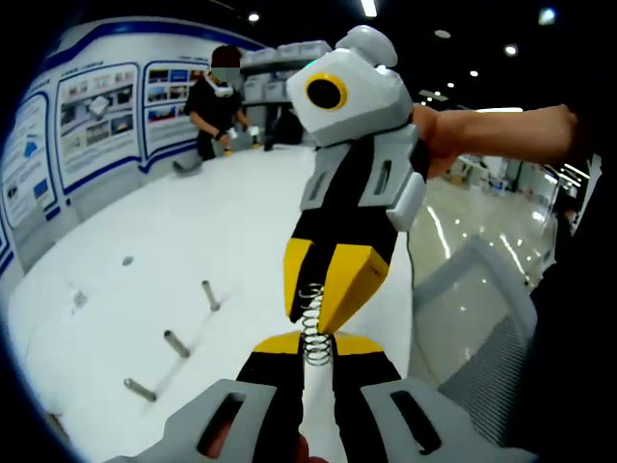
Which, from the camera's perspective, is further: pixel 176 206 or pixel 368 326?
pixel 176 206

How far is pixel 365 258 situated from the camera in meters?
0.089

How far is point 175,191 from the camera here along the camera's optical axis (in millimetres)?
698

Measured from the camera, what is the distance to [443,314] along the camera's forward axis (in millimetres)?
261

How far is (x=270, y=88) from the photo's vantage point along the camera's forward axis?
2.069 m

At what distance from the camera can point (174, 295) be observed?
0.953 ft

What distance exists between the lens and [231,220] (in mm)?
519

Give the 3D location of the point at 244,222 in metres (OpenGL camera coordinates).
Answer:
(-0.175, 0.036, -0.512)

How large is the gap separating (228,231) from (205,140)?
1.130 metres

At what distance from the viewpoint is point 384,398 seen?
0.150 ft

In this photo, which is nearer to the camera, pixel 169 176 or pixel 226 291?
pixel 226 291

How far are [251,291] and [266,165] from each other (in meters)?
0.862

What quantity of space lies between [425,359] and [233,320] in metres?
0.293

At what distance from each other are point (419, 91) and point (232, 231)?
6.346 meters

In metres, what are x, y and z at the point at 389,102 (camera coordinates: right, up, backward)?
(0.045, 0.077, -0.094)

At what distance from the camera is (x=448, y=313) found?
25.5 cm

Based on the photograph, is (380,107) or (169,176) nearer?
(380,107)
